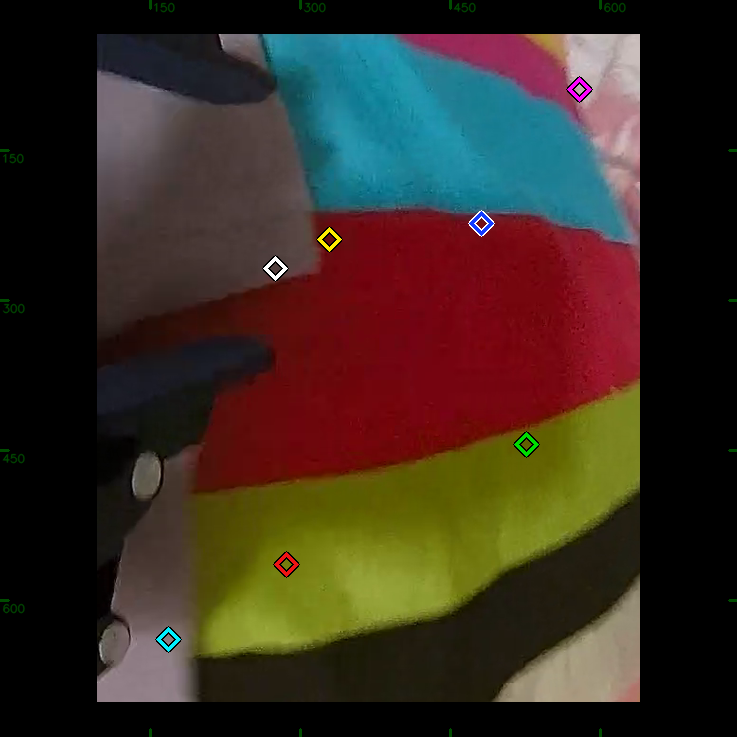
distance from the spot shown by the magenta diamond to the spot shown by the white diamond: 35 cm
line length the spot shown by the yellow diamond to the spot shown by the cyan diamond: 11 cm
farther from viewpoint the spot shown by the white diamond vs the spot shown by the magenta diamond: the spot shown by the magenta diamond
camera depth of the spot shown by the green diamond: 18 cm
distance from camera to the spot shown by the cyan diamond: 12 cm
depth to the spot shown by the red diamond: 14 cm
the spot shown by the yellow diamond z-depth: 15 cm
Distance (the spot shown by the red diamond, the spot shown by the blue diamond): 12 cm
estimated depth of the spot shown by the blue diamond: 18 cm
